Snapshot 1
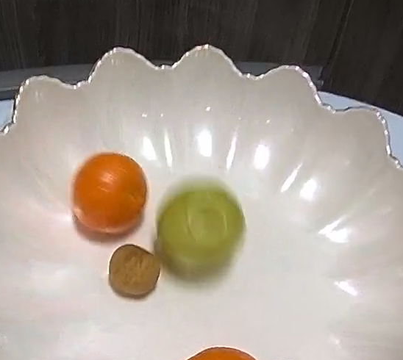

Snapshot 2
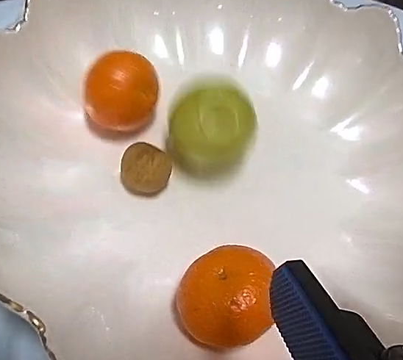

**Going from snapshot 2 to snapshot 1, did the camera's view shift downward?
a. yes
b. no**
b

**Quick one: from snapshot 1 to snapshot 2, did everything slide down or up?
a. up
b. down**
a

